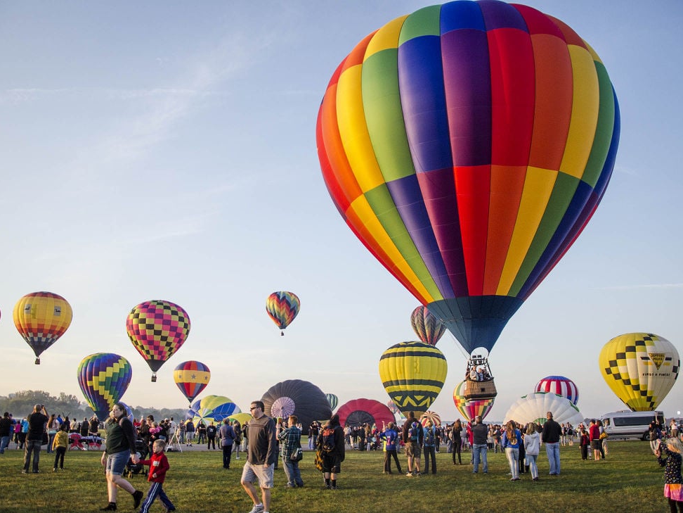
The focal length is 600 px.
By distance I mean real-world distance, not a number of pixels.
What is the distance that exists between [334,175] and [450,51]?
5054mm

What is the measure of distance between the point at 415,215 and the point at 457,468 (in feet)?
23.6

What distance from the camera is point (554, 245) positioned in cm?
1739

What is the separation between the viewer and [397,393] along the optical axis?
116 feet

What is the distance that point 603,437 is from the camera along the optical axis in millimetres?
19888

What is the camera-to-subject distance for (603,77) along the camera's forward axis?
1773 cm

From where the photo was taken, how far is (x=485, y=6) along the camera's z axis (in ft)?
58.2

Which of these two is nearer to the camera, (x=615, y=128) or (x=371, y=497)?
(x=371, y=497)

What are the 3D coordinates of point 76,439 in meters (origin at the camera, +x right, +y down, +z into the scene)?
(-10.59, 7.29, 23.55)

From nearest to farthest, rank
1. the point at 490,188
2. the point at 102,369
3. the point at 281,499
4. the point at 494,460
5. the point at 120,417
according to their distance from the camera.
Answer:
the point at 120,417 < the point at 281,499 < the point at 490,188 < the point at 494,460 < the point at 102,369

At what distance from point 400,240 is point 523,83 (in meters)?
5.46

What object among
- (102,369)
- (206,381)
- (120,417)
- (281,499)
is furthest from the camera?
(206,381)

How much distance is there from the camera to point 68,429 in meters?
24.6

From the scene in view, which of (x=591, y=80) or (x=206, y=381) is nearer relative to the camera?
(x=591, y=80)

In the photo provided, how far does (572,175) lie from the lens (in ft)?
55.0

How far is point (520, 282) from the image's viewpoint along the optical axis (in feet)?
56.3

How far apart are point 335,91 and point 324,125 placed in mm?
1118

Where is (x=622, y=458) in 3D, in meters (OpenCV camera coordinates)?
(9.16, 6.58, 19.65)

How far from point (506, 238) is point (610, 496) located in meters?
7.67

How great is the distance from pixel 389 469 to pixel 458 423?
13.2 feet

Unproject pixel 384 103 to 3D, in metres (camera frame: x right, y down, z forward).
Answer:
(1.21, -4.38, 17.06)

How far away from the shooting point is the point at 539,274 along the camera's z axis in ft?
57.9

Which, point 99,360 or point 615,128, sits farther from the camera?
point 99,360
